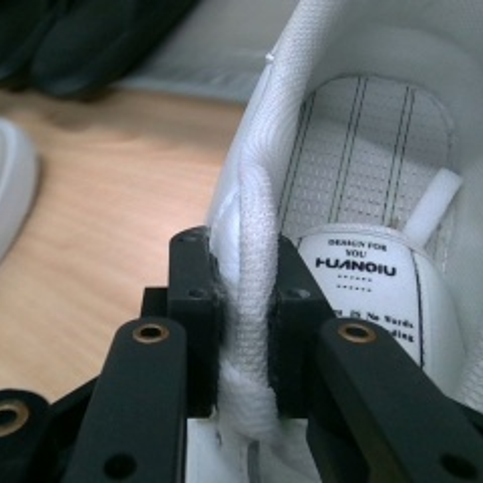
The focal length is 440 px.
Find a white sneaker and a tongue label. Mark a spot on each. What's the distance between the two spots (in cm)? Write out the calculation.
White sneaker: pixel (411, 95), depth ≈ 17.0 cm
Tongue label: pixel (361, 264), depth ≈ 13.3 cm
Offset across the image ≈ 7.3 cm
Depth offset = 17.0 − 13.3 = 3.7 cm
Distance = √(offset across the image² + depth offset²) = √(7.3² + 3.7²) = 8.2 cm
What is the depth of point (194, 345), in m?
0.08
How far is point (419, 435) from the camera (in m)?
0.05
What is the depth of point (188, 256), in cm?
9.6
